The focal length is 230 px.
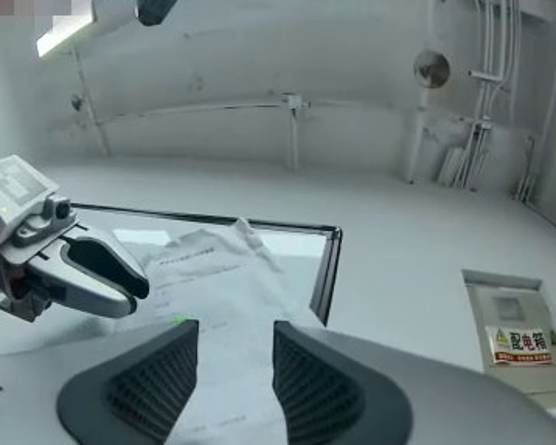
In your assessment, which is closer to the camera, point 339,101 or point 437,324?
point 437,324

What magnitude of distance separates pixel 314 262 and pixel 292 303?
0.068 meters

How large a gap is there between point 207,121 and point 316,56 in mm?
964

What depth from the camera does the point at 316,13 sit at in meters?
1.256

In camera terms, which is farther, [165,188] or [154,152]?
[154,152]

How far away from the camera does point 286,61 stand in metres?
1.511

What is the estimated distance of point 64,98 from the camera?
1.945 m

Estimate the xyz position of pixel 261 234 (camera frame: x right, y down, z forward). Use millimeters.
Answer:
(-23, 18, 339)

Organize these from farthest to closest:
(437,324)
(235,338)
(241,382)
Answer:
(437,324)
(235,338)
(241,382)

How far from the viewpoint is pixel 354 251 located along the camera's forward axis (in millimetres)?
995

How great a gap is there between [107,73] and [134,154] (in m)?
0.953

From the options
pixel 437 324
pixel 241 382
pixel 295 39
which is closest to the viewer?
pixel 241 382

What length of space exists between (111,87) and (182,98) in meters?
0.946

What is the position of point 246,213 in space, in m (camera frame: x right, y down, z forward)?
(-0.170, -0.050, 1.254)

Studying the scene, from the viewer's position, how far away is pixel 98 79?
72.67 inches

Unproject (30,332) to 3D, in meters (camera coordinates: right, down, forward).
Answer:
(-0.325, 0.158, 0.195)

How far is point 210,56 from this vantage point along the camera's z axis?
5.264ft

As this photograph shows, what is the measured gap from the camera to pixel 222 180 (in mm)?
1583

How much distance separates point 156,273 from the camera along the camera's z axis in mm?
280

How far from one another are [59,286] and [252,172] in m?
1.577

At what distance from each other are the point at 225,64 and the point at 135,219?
175.2cm

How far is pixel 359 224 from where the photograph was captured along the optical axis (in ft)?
3.764
